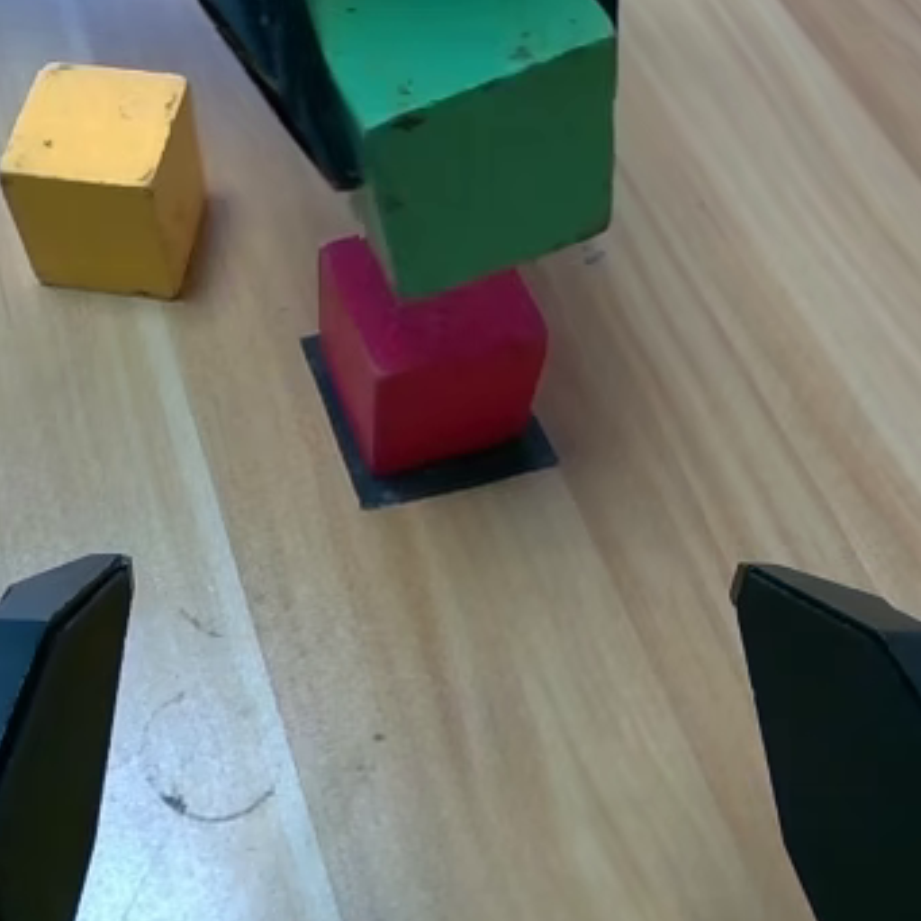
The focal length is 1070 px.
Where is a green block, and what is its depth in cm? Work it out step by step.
Pixel: (471, 52)
Opposite edges: (354, 140), (613, 46)
Apparent size = sqrt((613 - 354)^2 + (140 - 46)^2) = 276 px
Physical size: about 4.0 cm
Distance from the camera = focal length * physical size / apparent size = 1070 * 4.0 / 276 = 15.5 cm
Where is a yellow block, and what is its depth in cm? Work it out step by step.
Pixel: (103, 166)
Opposite edges: (91, 287), (114, 72)
Apparent size = sqrt((114 - 91)^2 + (287 - 72)^2) = 216 px
Physical size: about 5.3 cm
Distance from the camera = focal length * physical size / apparent size = 1070 * 5.3 / 216 = 26.3 cm
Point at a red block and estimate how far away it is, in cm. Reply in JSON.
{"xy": [433, 376], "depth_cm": 22.5}
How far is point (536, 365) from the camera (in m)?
0.234
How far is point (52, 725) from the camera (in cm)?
9.6
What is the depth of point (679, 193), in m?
0.300
